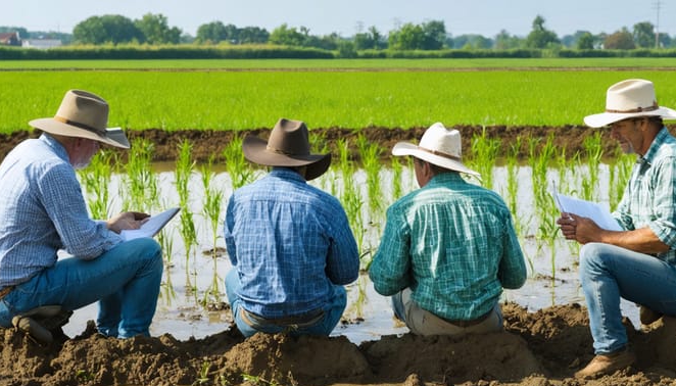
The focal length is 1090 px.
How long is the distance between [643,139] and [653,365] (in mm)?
1155

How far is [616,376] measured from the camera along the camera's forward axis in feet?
17.3

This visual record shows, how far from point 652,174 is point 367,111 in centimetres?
1528

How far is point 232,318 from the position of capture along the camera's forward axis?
6.88m

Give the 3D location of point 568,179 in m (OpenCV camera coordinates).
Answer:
(2.62, -0.16, 12.35)

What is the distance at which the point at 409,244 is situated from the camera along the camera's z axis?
540 cm

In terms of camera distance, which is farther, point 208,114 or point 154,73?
point 154,73

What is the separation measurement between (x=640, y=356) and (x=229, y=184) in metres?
7.07

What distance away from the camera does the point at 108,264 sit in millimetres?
5592

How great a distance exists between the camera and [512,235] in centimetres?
541

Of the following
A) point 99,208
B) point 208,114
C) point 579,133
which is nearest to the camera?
point 99,208

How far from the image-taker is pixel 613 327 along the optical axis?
17.6 feet

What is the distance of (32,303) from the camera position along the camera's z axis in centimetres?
553

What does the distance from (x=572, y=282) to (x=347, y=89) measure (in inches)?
860

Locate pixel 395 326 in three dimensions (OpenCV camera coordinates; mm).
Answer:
(354, 816, 6633)

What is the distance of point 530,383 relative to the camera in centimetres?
511

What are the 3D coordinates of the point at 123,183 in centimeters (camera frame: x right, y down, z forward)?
(-234, -11, 1181)

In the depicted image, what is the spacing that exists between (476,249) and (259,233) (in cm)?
106

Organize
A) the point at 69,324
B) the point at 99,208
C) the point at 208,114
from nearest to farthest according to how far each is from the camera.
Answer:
the point at 69,324
the point at 99,208
the point at 208,114

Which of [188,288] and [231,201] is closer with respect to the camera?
[231,201]

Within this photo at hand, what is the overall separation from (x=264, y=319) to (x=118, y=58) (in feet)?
251

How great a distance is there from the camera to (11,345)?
18.2 feet

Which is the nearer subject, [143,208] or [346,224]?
[346,224]
